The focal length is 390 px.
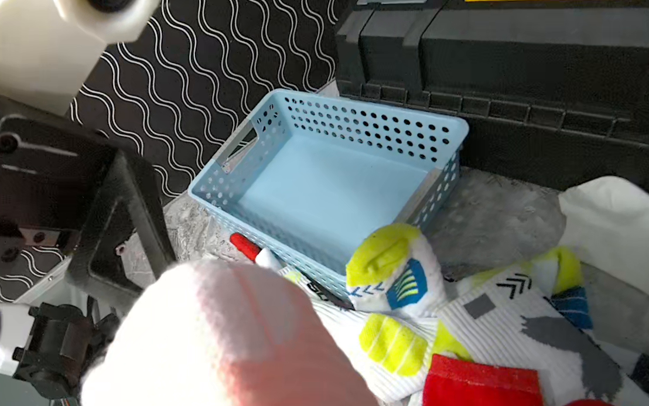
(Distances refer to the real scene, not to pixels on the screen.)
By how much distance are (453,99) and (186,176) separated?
48.2 cm

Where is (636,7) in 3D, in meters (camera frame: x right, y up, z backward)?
(0.205, 0.123, -0.345)

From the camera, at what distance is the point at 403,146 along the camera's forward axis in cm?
53.8

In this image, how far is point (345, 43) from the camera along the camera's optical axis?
488 millimetres

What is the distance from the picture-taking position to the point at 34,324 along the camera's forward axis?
1.216ft

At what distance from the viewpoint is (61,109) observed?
0.470ft

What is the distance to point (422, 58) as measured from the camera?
44.5 cm

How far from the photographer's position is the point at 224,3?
619 mm

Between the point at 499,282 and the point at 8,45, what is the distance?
38.2cm

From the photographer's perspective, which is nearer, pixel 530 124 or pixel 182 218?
pixel 530 124

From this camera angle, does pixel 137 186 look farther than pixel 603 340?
No

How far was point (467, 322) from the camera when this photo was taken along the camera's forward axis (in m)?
0.368

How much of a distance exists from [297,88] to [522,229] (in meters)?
0.466

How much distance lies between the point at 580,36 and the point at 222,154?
0.399 m

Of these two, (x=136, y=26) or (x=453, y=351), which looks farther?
(x=453, y=351)

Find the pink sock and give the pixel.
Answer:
(248,382)

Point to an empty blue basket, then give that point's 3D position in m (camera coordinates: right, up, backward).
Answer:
(352, 107), at (0.028, 0.113, -0.543)

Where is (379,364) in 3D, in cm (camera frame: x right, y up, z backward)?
(4.6, -13.9, -37.4)

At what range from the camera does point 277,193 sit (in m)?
0.599
